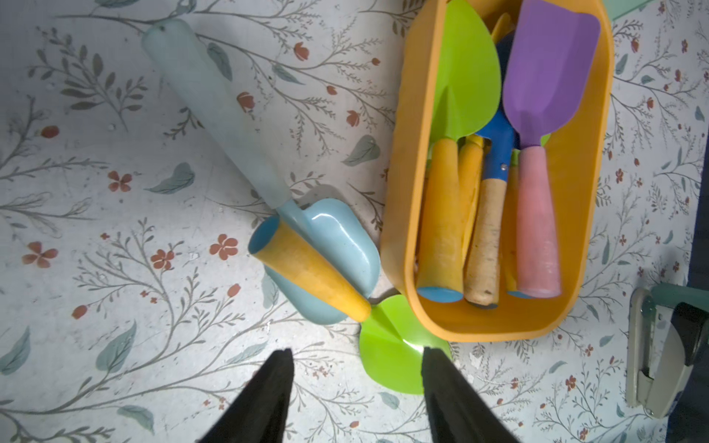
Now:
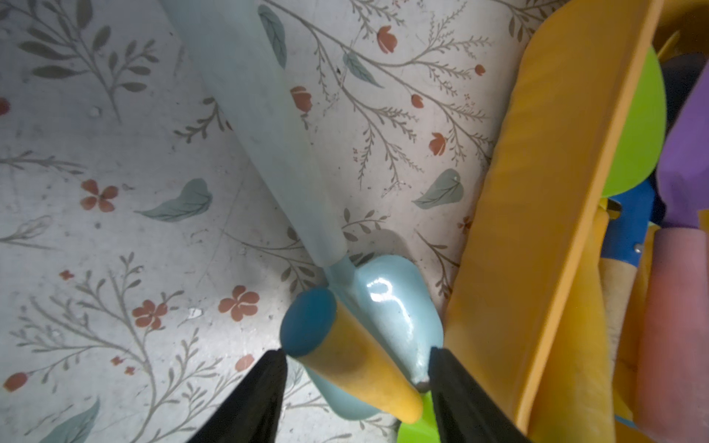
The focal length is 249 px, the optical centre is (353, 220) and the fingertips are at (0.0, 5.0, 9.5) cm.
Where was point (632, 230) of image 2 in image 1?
[499, 156]
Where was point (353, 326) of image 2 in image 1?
[294, 235]
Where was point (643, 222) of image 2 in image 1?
[508, 149]
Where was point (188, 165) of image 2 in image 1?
[175, 154]
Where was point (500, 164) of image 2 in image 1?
[396, 125]
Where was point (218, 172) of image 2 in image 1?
[196, 156]
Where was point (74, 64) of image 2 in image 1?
[95, 99]
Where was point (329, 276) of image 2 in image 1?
[280, 213]
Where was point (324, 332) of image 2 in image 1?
[271, 235]
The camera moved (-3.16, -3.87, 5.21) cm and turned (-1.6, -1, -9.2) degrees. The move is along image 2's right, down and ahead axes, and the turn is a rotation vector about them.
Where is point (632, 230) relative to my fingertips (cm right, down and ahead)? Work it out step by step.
In image 1: (499, 156)
Lens distortion: small
With the camera's turn undone = (499, 156) rotated by (1.6, 1, 9.2) degrees = (515, 173)
Disparity in x = 515 - 632 = -117 px
Pixels from centre = 515 - 353 = 162 px
Depth = (focal length * move right - pixels from centre * move ahead) / disparity = (249 * (-3.16) - 162 * 5.21) / (-117) = (-786.84 - 844.02) / (-117) = -1630.86 / (-117) = 13.9 cm
Right of the camera = (x - centre x) * depth / focal length = (632 - 353) * 13.9 / 249 = 15.6 cm
Down from the camera = (y - centre y) * depth / focal length = (230 - 220) * 13.9 / 249 = 0.6 cm
Offset = (right, down, depth) - fingertips = (15.6, 0.6, 13.9) - (0.0, 5.0, 9.5) = (15.6, -4.4, 4.4) cm
Between the fingers? no
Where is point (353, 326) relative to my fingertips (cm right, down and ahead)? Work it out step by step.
In image 1: (294, 235)
Lens distortion: small
With the camera's turn undone = (294, 235) rotated by (1.6, 1, 9.2) degrees = (298, 219)
Disparity in y = 219 - 326 = -107 px
Pixels from centre = 219 - 220 = -1 px
Depth = (focal length * move down - pixels from centre * move ahead) / disparity = (249 * (-3.87) - (-1) * 5.21) / (-107) = (-963.63 - (-5.21)) / (-107) = -958.42 / (-107) = 9.0 cm
Right of the camera ~ 0.0 cm
Down from the camera ~ 3.6 cm
Offset = (right, down, depth) - fingertips = (0.0, 3.6, 9.0) - (0.0, 5.0, 9.5) = (0.0, -1.4, -0.5) cm
Between the fingers? maybe
